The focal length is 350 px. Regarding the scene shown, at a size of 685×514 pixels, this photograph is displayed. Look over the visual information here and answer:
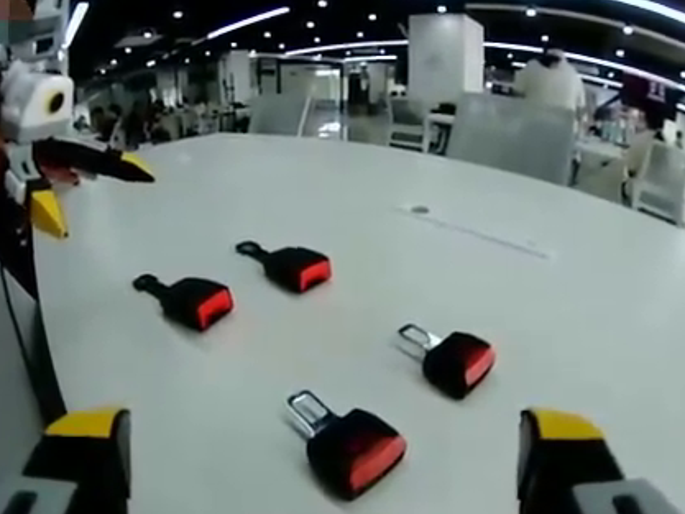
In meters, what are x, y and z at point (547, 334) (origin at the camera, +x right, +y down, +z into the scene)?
(0.221, 0.080, 0.316)

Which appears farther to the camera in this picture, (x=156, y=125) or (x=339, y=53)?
(x=339, y=53)

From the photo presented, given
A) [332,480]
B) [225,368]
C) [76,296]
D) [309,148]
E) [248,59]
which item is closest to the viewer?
[332,480]

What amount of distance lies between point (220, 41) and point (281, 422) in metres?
7.482

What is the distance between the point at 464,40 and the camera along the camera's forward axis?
4191 millimetres

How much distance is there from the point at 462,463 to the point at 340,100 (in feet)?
21.409

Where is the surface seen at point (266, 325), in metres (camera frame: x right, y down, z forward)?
(-0.073, 0.067, 0.326)

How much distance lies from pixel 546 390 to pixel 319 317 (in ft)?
0.753

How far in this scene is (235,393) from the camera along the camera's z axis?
248 mm

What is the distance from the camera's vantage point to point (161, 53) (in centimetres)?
543.9

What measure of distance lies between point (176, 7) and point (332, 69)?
3151mm

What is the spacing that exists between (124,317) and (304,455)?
25.4 cm

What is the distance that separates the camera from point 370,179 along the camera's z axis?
2.726 ft

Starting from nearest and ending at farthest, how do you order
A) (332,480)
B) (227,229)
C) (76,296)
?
(332,480) → (76,296) → (227,229)

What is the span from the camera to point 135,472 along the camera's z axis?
0.169m

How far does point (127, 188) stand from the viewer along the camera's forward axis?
811mm

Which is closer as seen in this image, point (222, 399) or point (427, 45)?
point (222, 399)

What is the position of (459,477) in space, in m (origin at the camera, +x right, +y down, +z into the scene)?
(0.081, 0.144, 0.186)

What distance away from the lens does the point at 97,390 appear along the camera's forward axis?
22.7 centimetres

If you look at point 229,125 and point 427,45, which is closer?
point 427,45

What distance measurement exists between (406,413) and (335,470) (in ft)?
0.270

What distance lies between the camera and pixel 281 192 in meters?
0.721

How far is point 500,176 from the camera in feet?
3.124
